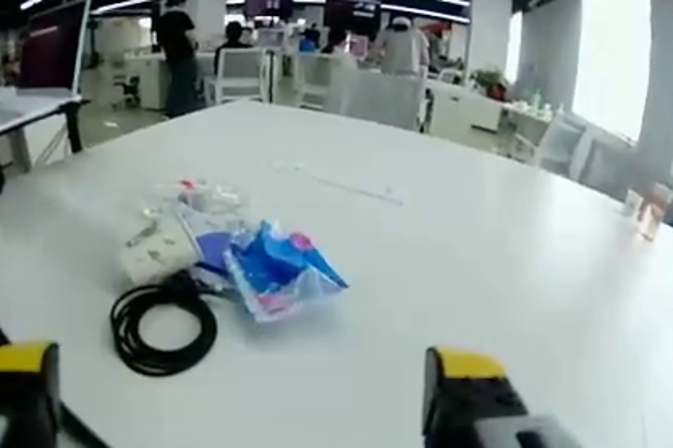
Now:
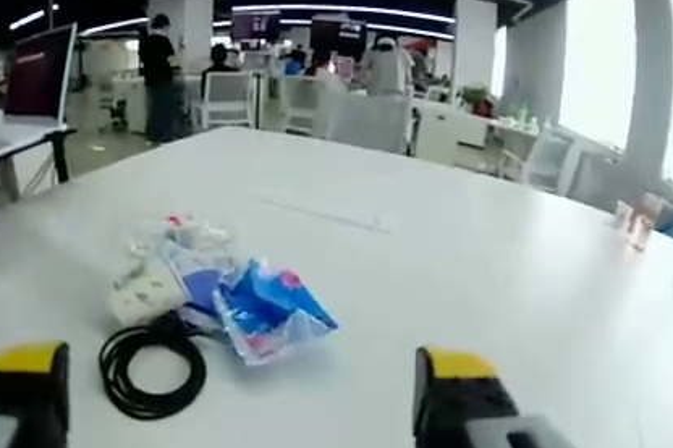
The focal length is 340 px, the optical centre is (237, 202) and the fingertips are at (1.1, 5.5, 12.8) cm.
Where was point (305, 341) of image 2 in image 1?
[315, 298]
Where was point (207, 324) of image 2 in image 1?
[218, 283]
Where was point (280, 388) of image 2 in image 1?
[290, 346]
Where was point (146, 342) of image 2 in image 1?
[157, 301]
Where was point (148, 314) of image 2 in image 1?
[160, 272]
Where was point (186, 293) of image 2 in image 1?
[198, 252]
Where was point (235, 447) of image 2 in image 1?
[243, 404]
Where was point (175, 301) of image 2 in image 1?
[187, 260]
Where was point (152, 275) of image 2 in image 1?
[165, 233]
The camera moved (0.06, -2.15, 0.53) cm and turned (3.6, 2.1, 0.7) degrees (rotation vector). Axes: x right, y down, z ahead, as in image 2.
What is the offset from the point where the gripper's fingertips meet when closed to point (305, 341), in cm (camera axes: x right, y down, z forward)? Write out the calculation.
Same point in image 1: (315, 298)
Lens distortion: too large to triangulate
Depth by eye ≈ 30.4 cm
Right of the camera ≈ 6.6 cm
Down from the camera ≈ 13.5 cm
From the fingertips = (right, down, depth) - fingertips = (6.6, 13.5, 30.4) - (1.1, 5.5, 12.8) = (5.5, 8.0, 17.6) cm
Between the fingers? no
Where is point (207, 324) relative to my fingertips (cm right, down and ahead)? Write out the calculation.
Same point in image 1: (218, 283)
Lens distortion: too large to triangulate
Depth by eye ≈ 36.7 cm
Right of the camera ≈ -3.4 cm
Down from the camera ≈ 13.9 cm
From the fingertips = (right, down, depth) - fingertips = (-3.4, 13.9, 36.7) - (1.1, 5.5, 12.8) = (-4.5, 8.4, 23.9) cm
Between the fingers? no
